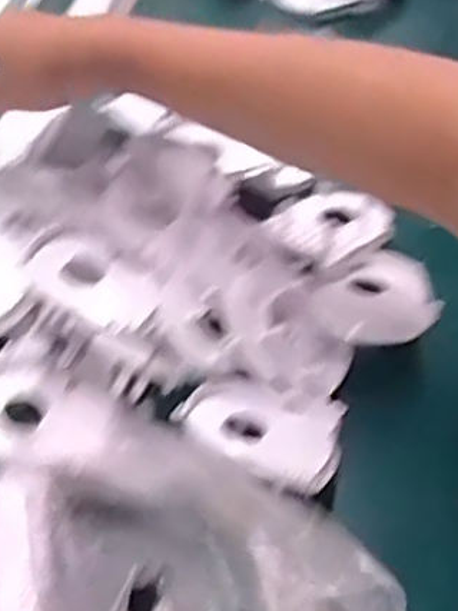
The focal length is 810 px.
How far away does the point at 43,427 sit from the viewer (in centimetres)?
43.6

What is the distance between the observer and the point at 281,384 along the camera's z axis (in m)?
0.451

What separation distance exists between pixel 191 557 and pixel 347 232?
0.755 ft

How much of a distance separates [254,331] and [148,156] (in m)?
0.132

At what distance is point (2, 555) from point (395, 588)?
0.605ft

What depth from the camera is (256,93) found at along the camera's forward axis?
0.393m

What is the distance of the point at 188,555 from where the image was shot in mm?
404

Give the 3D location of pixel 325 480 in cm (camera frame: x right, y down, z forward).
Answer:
(4.9, 8.8, 40.1)

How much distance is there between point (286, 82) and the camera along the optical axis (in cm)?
38.9

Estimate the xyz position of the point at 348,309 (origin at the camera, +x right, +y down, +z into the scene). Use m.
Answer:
(0.070, 0.003, 0.476)

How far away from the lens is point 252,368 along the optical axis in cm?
45.2

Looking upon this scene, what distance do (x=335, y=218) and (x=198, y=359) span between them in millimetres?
148

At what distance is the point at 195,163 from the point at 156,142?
0.028 meters

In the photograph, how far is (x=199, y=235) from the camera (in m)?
0.486

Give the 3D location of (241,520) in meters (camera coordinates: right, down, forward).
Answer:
(0.006, 0.107, 0.396)

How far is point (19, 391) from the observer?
451 millimetres

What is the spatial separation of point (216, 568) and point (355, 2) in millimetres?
503

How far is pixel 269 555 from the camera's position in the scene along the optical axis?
389 millimetres
